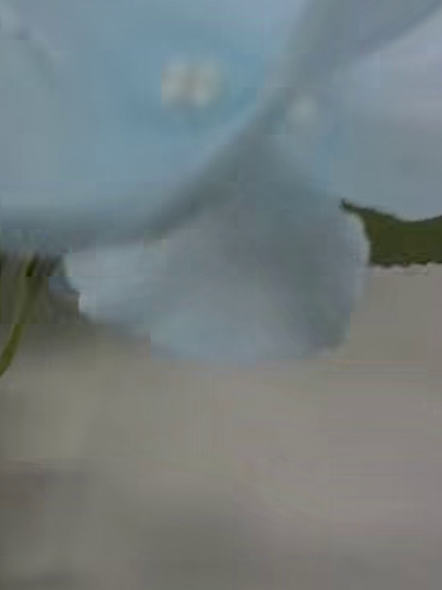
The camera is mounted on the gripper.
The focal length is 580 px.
Between pixel 357,262 and pixel 420,342, which is further from where the shot was taken?

pixel 420,342

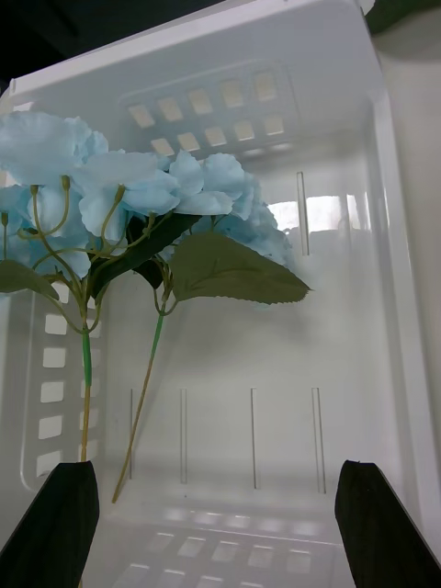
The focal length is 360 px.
Between pixel 93,259 and pixel 339,172, which is further from where the shot was taken?

pixel 339,172

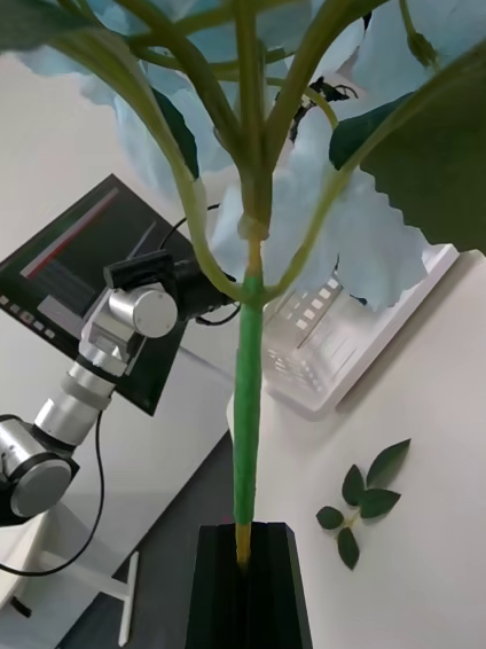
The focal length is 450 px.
Between pixel 28,190 and pixel 108,635, which is further from where the shot was taken?

pixel 108,635

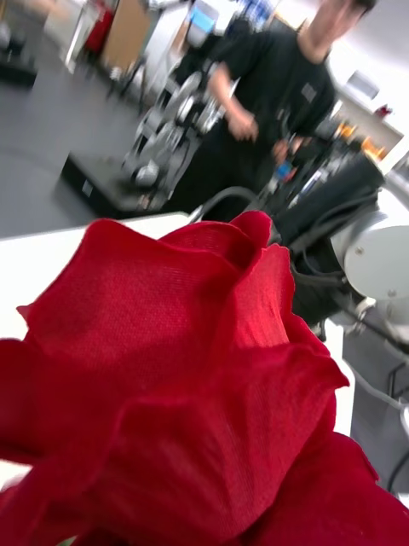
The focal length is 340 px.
Between pixel 29,193 and pixel 108,107, which is further from where the shot was taken?

pixel 108,107

